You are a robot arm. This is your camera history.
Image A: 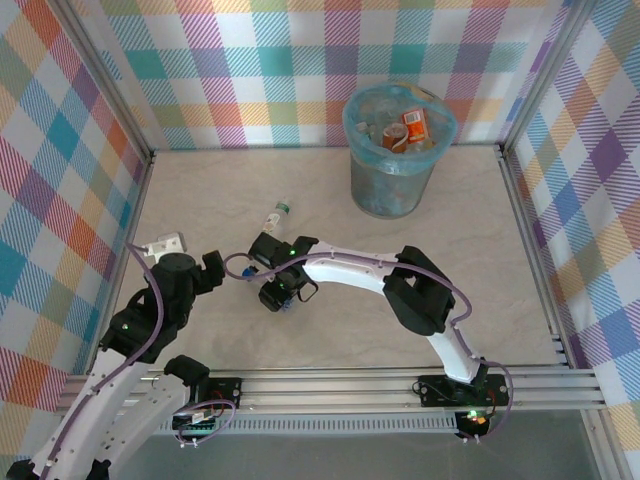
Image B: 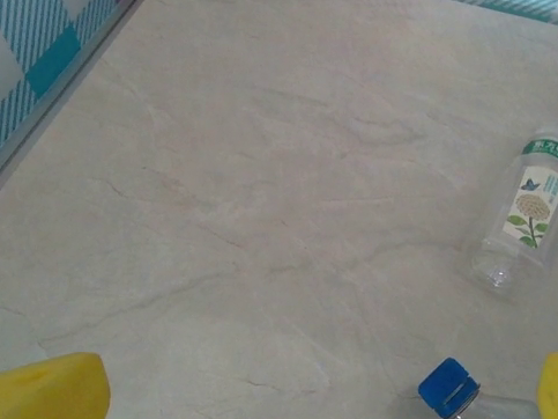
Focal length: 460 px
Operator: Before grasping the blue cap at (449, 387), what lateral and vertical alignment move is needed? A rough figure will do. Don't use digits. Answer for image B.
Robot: three inches right; six inches down
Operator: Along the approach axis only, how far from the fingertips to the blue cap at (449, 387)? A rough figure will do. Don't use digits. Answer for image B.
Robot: five inches
